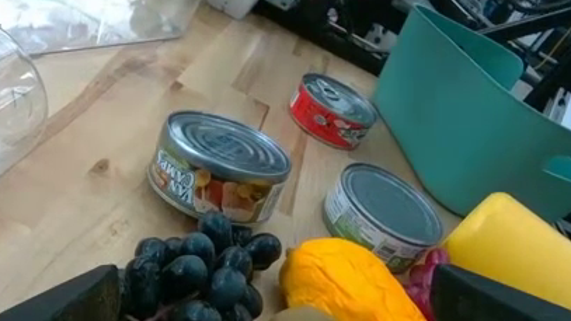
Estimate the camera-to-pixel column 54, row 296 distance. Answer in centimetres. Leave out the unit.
7.9
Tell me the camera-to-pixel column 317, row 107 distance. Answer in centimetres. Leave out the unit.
43.5
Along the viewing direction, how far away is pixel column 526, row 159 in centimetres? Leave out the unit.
42.2
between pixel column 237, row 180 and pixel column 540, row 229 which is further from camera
pixel column 540, row 229
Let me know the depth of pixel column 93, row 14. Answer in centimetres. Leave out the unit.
42.2
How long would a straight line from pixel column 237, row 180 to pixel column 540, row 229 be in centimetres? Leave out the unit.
22.0
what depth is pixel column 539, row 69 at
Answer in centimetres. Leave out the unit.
71.8
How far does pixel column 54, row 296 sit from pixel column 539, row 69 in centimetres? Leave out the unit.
77.7
